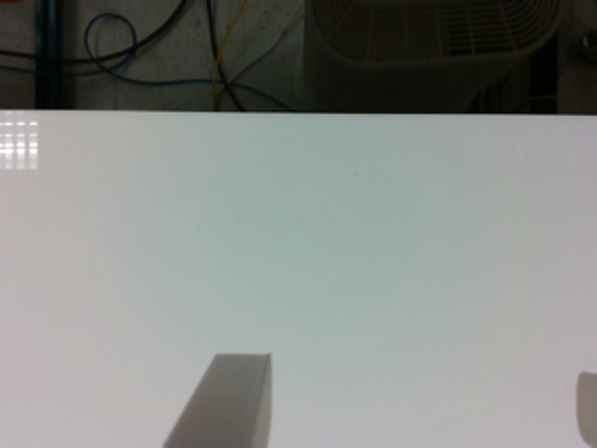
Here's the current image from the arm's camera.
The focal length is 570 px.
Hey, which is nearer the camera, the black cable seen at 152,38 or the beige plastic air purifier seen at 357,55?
The beige plastic air purifier.

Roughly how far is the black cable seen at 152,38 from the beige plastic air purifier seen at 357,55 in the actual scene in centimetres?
64.9 cm.

